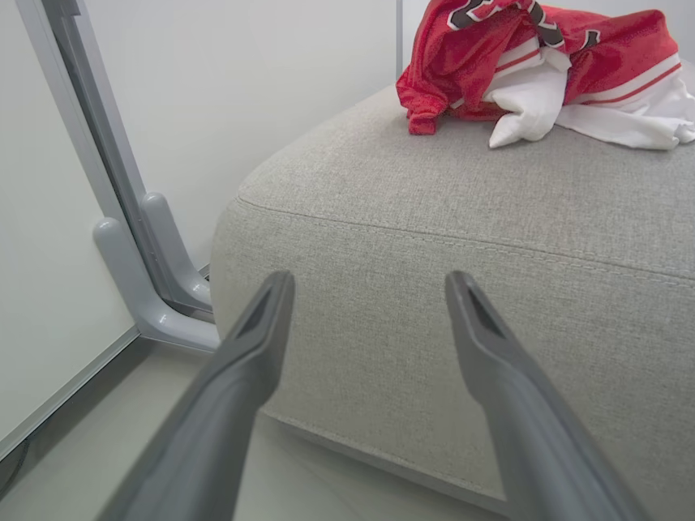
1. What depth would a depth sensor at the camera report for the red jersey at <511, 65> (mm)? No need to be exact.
297 mm
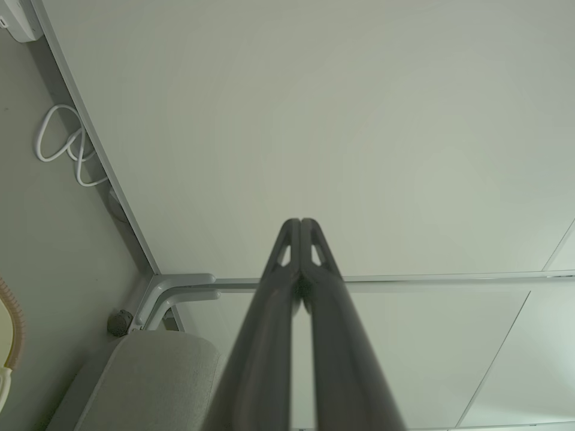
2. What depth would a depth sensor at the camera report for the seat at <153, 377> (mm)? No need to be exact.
600 mm
